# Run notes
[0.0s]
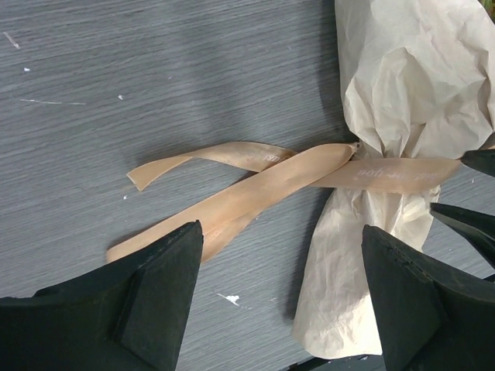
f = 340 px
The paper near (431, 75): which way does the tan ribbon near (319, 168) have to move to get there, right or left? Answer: right
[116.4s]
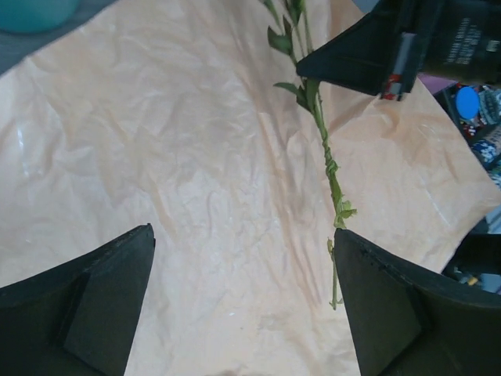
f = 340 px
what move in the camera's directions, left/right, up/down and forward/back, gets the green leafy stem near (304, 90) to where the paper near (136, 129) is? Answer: left 15.9 cm; down 4.1 cm; back 1.7 cm
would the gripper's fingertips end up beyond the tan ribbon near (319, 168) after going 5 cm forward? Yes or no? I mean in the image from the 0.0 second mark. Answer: no
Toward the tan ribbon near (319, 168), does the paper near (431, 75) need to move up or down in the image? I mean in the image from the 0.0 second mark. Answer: down
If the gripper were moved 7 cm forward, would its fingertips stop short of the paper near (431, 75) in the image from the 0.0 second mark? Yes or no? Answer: yes
